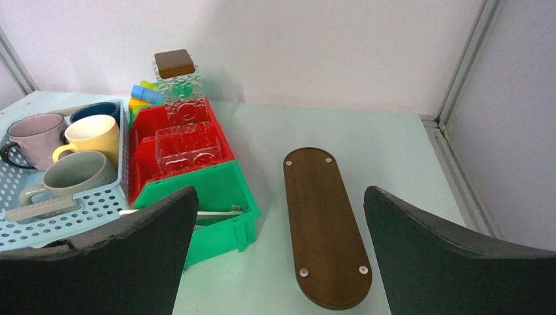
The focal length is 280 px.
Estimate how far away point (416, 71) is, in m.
0.663
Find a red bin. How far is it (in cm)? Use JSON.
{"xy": [177, 140], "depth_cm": 51.1}
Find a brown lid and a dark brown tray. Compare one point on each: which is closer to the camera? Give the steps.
Brown lid: pixel (176, 73), depth ≈ 49.2 cm
Dark brown tray: pixel (324, 224), depth ≈ 43.2 cm
Compare the depths: 43.2 < 49.2
Closer: dark brown tray
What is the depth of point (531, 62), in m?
0.445
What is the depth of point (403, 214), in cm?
10.2
